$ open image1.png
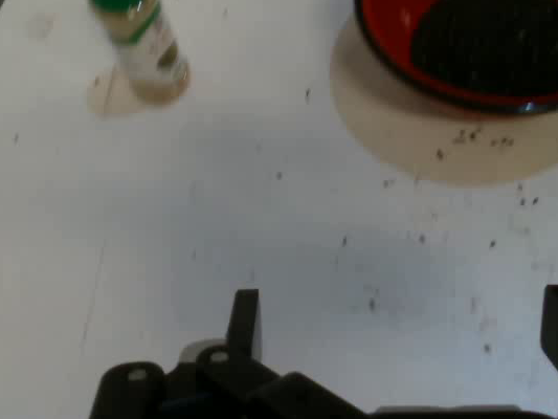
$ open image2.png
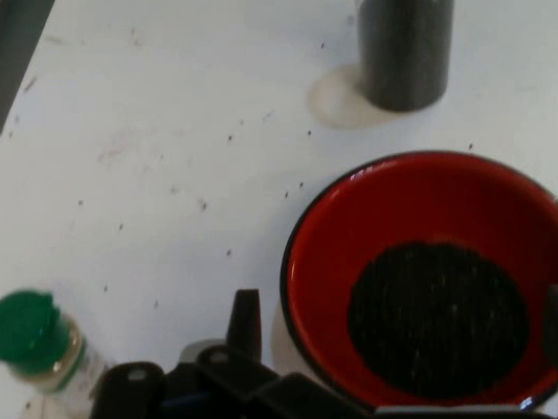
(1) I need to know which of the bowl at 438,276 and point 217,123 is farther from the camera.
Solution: Point 217,123
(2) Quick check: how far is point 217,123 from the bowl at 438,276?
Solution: About 213 millimetres
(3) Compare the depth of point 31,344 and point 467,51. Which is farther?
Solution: Point 467,51
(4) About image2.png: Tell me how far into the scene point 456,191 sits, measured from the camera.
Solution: About 369 millimetres
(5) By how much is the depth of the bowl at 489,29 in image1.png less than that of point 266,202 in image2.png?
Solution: 75 millimetres
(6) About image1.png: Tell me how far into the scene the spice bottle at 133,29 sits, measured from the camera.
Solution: About 339 millimetres
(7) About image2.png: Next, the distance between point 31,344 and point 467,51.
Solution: About 370 millimetres
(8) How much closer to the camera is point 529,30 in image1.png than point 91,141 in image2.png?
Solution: 141 millimetres
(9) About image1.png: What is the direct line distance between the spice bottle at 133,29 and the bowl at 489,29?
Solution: About 202 millimetres
